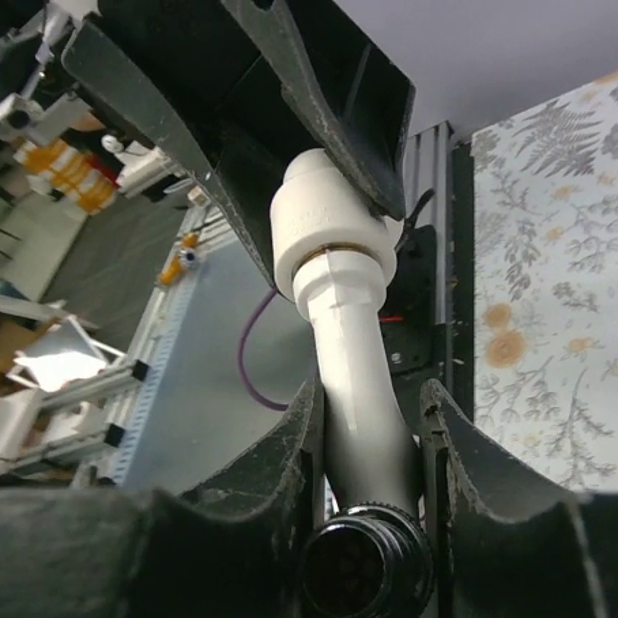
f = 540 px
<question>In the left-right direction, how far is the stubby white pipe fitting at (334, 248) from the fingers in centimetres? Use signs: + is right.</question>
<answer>-1.2</answer>
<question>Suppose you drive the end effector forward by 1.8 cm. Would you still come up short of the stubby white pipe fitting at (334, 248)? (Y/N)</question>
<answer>Y</answer>
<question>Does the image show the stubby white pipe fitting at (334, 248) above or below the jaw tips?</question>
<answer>above</answer>
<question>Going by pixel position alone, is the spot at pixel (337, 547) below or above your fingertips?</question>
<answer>below</answer>
